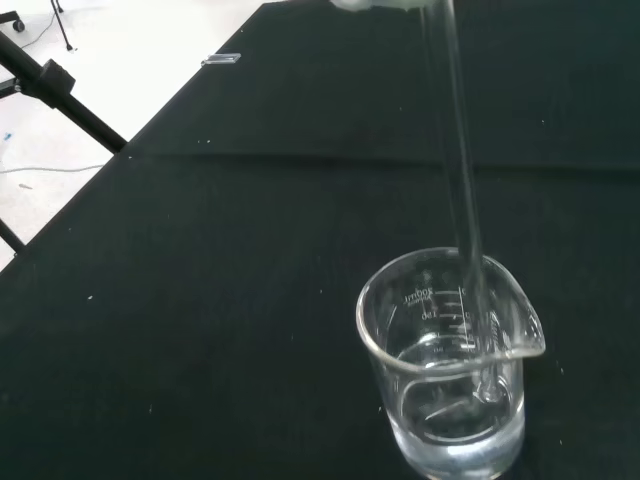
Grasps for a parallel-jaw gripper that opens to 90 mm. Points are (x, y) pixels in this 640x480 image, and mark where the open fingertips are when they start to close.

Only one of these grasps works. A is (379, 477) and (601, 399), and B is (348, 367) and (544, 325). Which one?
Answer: B

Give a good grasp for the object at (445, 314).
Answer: [[346, 357], [556, 332]]

